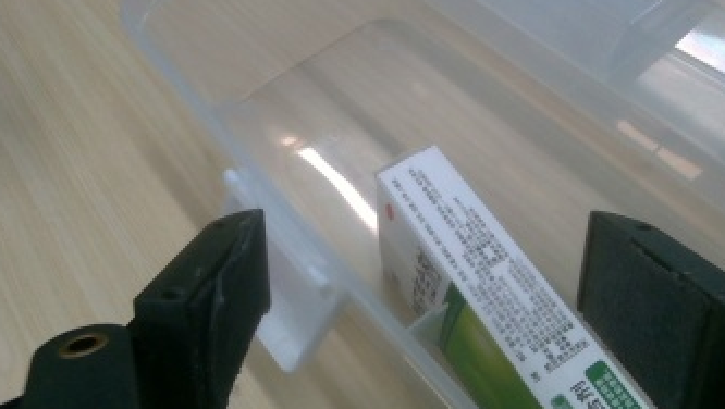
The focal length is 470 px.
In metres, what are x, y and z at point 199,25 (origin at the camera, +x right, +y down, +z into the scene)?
(-0.125, -0.139, 0.369)

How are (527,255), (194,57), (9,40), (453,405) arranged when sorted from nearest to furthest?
(453,405), (527,255), (194,57), (9,40)

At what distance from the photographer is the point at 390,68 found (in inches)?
13.21

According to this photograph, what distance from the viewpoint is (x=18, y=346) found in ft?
0.846

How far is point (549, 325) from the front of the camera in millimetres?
145

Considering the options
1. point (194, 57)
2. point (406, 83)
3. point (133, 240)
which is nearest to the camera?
point (133, 240)

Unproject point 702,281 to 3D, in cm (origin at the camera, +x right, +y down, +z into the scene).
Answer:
(5.2, 1.2, 7.0)

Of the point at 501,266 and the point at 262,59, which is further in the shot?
the point at 262,59

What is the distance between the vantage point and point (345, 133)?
0.310 meters

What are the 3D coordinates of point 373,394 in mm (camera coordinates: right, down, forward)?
(6, 94, 232)

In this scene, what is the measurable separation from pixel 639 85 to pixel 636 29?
0.055 m

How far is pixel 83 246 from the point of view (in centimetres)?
28.5

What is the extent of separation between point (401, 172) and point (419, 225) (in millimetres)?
22

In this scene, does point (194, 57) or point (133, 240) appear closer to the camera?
point (133, 240)

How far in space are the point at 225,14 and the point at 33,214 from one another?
7.76 inches

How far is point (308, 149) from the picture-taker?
30.7 cm

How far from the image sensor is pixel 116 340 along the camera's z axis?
65 mm

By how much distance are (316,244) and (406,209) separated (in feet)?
0.112

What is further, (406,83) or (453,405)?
(406,83)

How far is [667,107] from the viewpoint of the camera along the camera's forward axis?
0.990 ft

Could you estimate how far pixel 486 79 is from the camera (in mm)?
324

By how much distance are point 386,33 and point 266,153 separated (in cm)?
13.2

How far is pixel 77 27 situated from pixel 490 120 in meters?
0.330
